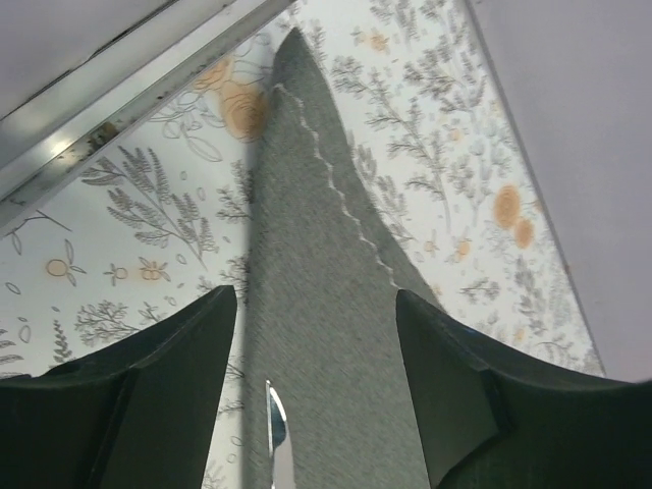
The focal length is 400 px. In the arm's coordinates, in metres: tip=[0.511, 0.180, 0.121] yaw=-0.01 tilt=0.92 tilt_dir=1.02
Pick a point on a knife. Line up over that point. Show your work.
Knife: at (277, 418)
Going straight down, the gripper lands at: (222, 262)
Error right in the picture: about 0.034 m
Error up in the picture: about -0.106 m
Picture right, in the arm's axes = (cos(yaw), sin(yaw)) = (cos(-0.01), sin(-0.01)) = (1.000, -0.010)
Picture up, in the arm's axes = (-sin(yaw), cos(yaw)) = (0.010, 1.000)
Move = error right * picture right + error up * picture up = 0.034 * (1.000, -0.010) + (-0.106) * (0.010, 1.000) = (0.033, -0.106) m
Goal = tip + move = (0.511, 0.180) + (0.033, -0.106) = (0.544, 0.074) m
Length of the move = sqrt(0.033^2 + (-0.106)^2) = 0.111 m
Already lined up (within 0.02 m)? 0.111 >= 0.02, so no
